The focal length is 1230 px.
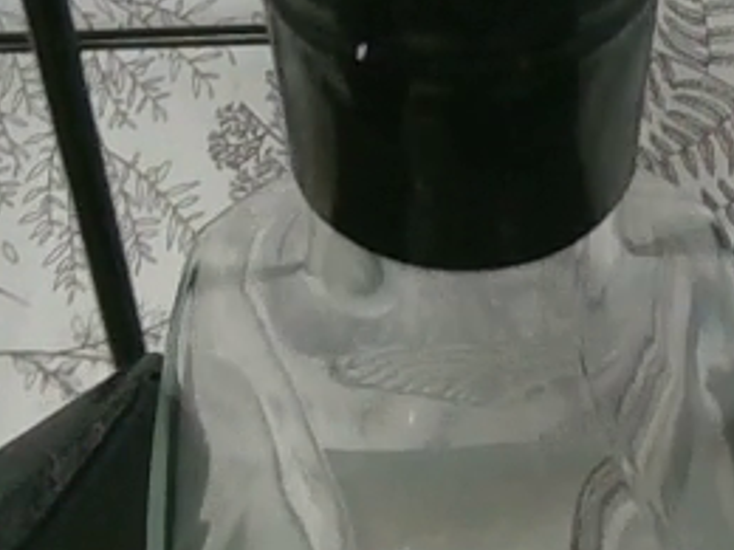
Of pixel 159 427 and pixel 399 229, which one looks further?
pixel 159 427

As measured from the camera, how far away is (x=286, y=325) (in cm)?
12.2

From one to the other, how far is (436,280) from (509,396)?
0.045ft

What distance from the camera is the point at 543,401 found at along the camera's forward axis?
4.59 inches

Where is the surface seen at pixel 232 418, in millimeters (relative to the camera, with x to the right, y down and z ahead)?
(-13, 14, 126)

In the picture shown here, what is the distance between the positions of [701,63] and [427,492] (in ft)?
0.705

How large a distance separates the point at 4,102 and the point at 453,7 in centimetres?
24.7

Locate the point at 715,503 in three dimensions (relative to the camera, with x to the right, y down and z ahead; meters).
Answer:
(0.035, 0.023, 0.121)

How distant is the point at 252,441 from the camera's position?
0.125 meters

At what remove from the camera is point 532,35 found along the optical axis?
0.089 meters

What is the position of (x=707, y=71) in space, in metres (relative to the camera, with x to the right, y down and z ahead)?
(0.087, -0.052, 0.304)

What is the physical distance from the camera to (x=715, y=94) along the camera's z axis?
0.996ft

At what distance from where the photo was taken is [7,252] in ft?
1.020

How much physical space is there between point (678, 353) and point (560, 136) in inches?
1.27

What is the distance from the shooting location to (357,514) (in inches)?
4.76

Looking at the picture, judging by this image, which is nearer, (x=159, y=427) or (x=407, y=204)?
(x=407, y=204)

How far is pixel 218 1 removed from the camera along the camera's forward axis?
1.020 feet

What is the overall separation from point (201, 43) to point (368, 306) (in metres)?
0.207

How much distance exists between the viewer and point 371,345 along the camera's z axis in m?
0.118

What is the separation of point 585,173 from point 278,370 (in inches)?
1.52
